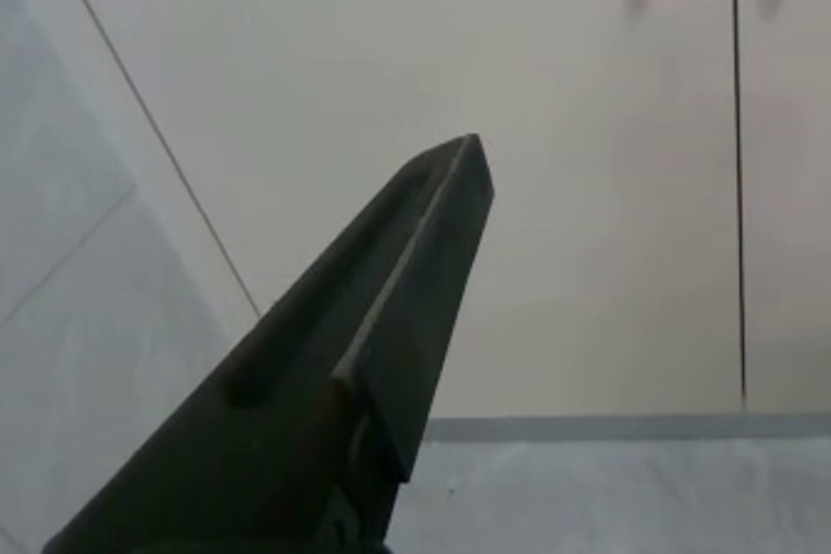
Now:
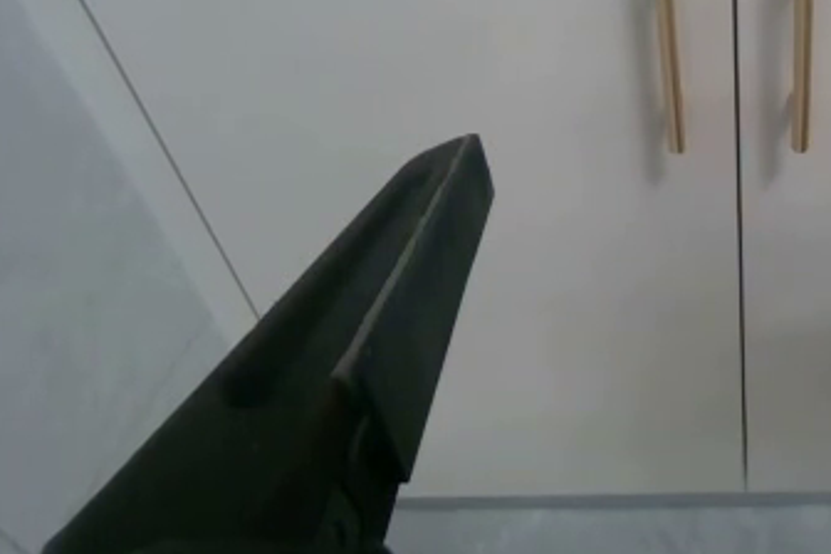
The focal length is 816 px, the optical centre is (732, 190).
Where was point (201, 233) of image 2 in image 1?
[120, 78]
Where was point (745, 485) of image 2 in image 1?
[744, 408]
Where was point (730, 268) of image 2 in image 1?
[727, 122]
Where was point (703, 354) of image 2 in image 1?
[696, 235]
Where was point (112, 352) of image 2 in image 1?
[12, 209]
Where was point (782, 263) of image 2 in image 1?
[786, 116]
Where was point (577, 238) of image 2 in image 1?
[551, 81]
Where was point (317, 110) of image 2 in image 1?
out of view
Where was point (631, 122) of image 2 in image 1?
out of view
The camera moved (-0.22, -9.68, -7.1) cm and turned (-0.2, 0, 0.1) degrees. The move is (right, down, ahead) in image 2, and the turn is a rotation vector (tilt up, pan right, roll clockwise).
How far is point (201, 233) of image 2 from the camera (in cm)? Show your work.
In image 1: (120, 78)
Lens distortion: small
Corrected for the turn = (120, 78) rotated by (0.2, 0, -0.1) degrees = (120, 76)
Disparity in y = 76 - 233 = -157 px
Pixels from centre = 76 - 190 = -114 px
Depth = (focal length · move down - pixels from centre · move ahead) / disparity = (816 · (-9.68) - (-114) · (-7.1)) / (-157) = (-7898.88 - 809.4) / (-157) = -8708.28 / (-157) = 55.5 cm
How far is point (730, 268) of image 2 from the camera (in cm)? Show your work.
In image 1: (727, 122)
Lens distortion: small
Corrected for the turn = (727, 122) rotated by (0.2, 0, -0.1) degrees = (727, 119)
Disparity in y = 119 - 268 = -149 px
Pixels from centre = 119 - 190 = -71 px
Depth = (focal length · move down - pixels from centre · move ahead) / disparity = (816 · (-9.68) - (-71) · (-7.1)) / (-149) = (-7898.88 - 504.1) / (-149) = -8402.98 / (-149) = 56.4 cm
